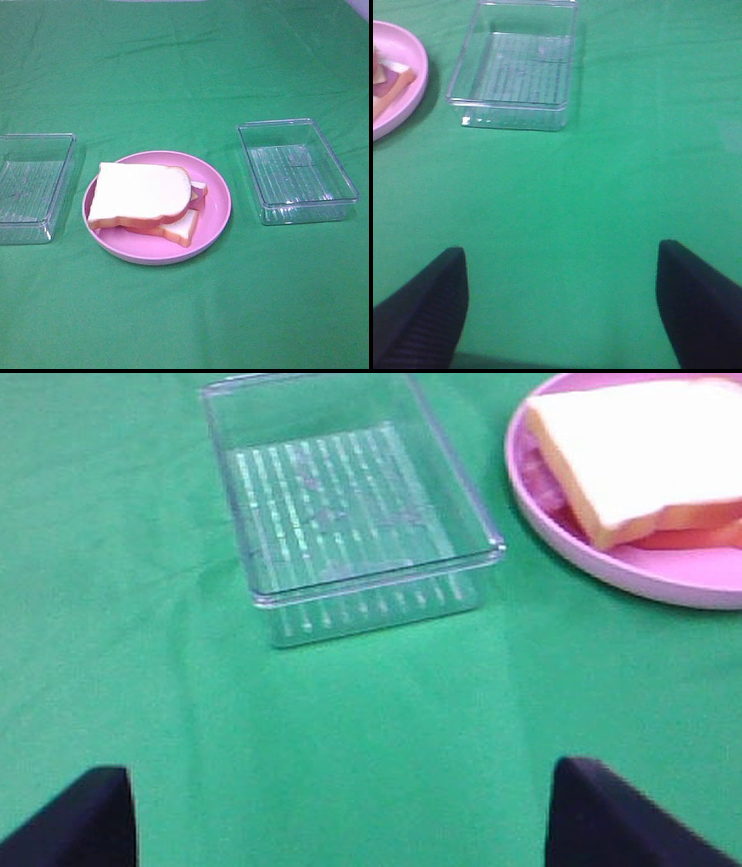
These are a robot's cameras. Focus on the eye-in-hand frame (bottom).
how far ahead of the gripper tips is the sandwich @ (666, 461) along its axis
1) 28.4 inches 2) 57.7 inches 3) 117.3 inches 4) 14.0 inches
4)

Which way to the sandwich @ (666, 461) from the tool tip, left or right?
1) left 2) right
2)

